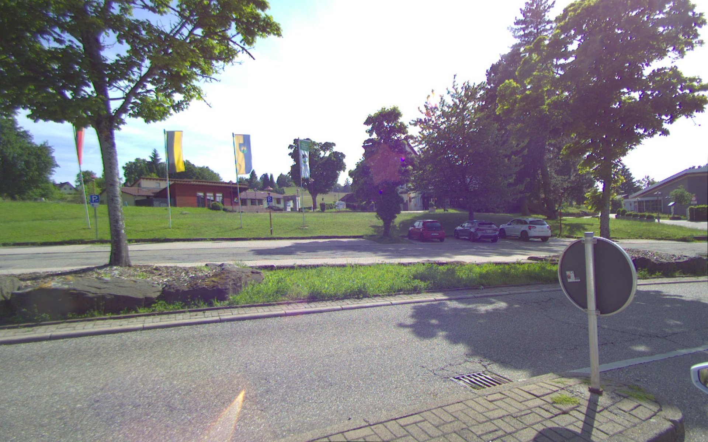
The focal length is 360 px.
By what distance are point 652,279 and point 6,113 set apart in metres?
15.5

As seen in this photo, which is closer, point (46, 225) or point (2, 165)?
point (46, 225)

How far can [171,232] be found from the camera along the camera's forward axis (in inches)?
996

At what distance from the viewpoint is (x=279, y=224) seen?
29569mm

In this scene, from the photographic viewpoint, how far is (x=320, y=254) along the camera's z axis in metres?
15.9

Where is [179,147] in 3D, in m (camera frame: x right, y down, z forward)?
(-12.93, -5.33, 26.45)

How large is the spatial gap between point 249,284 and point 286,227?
2252 cm

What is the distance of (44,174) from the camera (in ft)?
205

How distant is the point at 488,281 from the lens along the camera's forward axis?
8.58 m

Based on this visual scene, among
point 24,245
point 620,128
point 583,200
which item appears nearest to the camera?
point 620,128

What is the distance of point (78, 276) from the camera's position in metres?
5.63

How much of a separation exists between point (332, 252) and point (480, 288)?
944cm

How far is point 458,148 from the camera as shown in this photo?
27.9 meters

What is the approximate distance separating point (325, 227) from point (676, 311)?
81.1 feet

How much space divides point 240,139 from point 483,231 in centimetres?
1918

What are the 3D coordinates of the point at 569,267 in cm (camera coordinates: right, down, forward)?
(183, 36, 313)

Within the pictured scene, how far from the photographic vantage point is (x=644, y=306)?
22.4ft

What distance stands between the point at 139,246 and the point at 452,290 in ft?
55.8

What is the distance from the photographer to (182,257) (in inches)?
580

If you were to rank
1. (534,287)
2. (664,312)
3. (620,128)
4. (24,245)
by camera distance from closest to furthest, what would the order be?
(664,312) < (534,287) < (620,128) < (24,245)

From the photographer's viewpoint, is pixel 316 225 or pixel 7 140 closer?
pixel 316 225

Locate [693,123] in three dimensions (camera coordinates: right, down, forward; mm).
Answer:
(11018, -3132, 11861)

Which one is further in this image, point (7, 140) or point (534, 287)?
point (7, 140)
